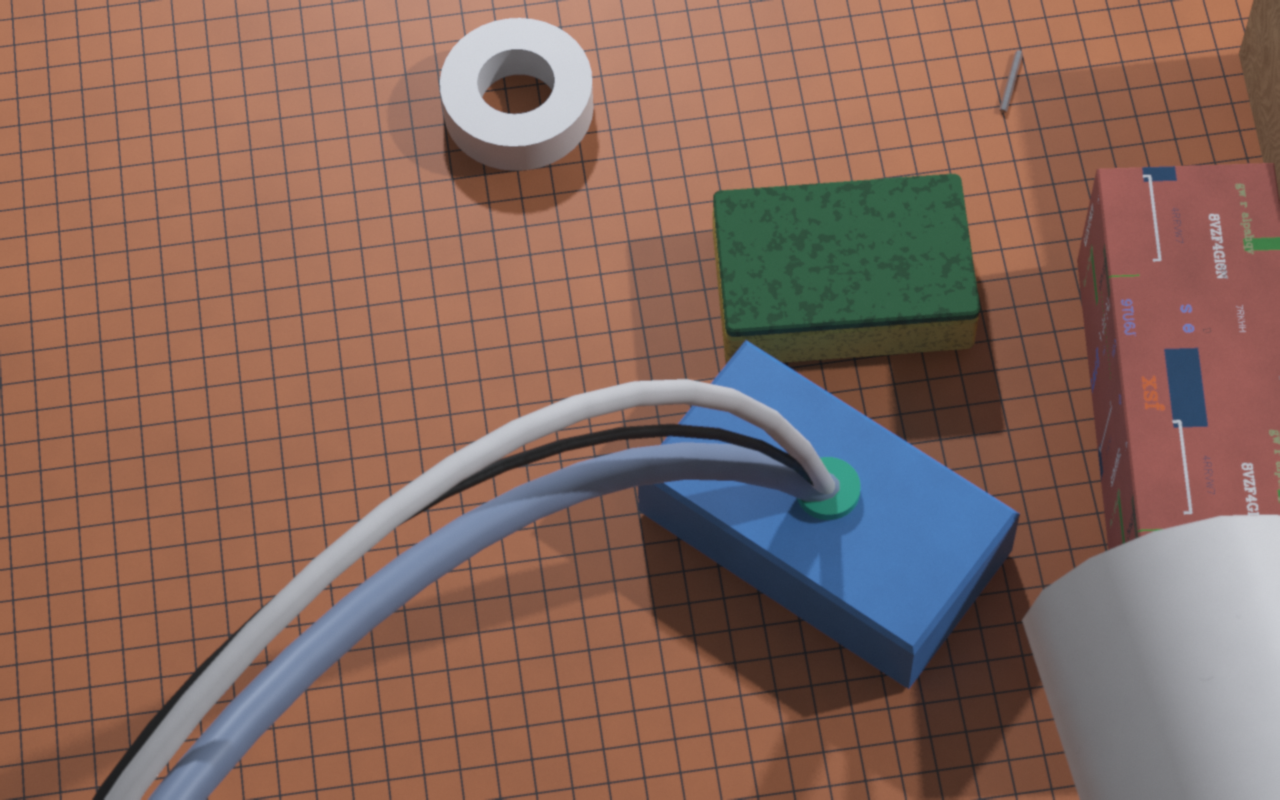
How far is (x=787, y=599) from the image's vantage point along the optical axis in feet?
3.831

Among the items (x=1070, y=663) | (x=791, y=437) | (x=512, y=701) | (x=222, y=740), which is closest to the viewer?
(x=1070, y=663)

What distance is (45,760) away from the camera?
115.5 centimetres

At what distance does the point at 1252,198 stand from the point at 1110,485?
122 mm

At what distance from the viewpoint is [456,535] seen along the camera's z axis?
999mm

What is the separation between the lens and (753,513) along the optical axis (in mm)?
1156

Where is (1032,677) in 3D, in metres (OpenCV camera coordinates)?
(0.148, 0.104, 1.163)

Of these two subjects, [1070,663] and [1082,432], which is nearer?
[1070,663]

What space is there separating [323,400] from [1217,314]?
1.145ft

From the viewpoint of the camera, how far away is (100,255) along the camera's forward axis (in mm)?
1255

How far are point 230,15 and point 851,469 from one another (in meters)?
0.349

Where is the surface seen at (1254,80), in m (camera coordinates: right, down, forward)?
(0.252, -0.131, 1.267)

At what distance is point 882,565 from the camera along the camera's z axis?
114.5 cm

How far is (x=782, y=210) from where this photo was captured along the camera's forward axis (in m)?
1.223

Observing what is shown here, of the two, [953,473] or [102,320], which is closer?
[953,473]

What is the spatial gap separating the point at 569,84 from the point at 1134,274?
0.253 metres

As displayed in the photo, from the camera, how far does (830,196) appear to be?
1226mm
